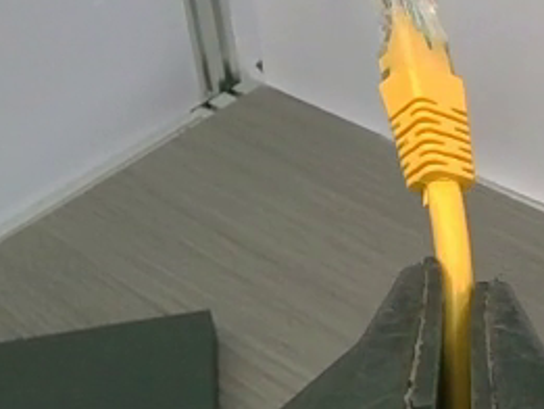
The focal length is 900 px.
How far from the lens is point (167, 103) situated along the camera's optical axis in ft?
2.939

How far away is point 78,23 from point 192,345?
33.5 centimetres

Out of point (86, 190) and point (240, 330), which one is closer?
point (240, 330)

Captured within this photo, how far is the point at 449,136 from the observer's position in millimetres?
149

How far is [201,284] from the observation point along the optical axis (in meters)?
0.665

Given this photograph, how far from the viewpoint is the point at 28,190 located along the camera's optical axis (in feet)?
2.707

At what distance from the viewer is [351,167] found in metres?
0.752

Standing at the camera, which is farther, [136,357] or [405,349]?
[136,357]

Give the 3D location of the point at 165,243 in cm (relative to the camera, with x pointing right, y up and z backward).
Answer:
(-7.4, -2.9, -70.6)

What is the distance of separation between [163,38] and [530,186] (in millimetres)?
370

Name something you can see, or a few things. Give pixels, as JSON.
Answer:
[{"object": "yellow cable", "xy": [447, 213]}]

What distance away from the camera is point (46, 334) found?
0.650 meters

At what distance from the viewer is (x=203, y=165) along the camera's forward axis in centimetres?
78.0

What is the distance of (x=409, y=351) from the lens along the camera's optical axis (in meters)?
0.106

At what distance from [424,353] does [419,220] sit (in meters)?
0.594

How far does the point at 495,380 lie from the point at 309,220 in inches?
24.12

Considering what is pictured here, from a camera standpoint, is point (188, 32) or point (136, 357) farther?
point (188, 32)

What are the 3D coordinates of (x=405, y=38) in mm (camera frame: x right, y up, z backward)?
(24, 29, -159)
